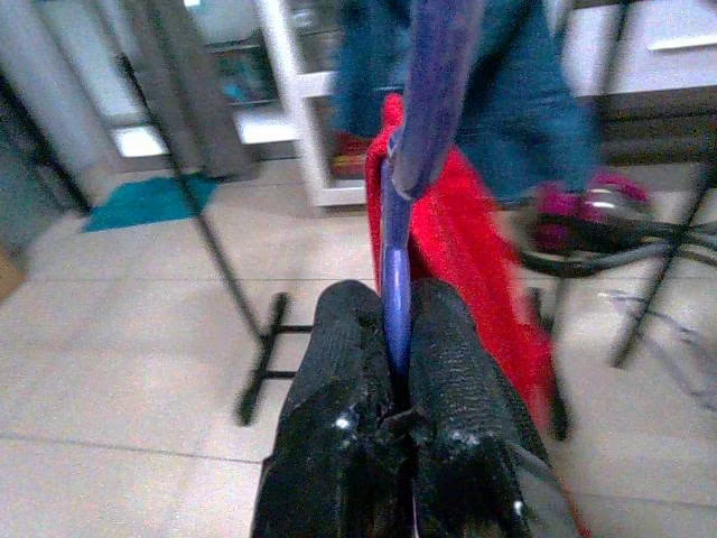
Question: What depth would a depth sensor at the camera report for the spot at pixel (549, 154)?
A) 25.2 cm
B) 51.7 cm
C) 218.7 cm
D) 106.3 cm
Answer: B

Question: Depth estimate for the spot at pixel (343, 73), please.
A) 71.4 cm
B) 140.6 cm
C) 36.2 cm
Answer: A

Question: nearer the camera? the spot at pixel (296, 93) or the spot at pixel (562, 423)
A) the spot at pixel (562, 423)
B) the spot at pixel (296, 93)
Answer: A

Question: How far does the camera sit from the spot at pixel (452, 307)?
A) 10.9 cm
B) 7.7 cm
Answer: B

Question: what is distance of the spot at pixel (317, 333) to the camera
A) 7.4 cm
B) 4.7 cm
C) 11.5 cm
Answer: A

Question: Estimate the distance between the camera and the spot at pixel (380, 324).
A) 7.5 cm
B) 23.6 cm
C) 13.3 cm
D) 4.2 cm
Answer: A

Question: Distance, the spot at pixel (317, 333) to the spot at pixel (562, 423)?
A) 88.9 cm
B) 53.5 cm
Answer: A

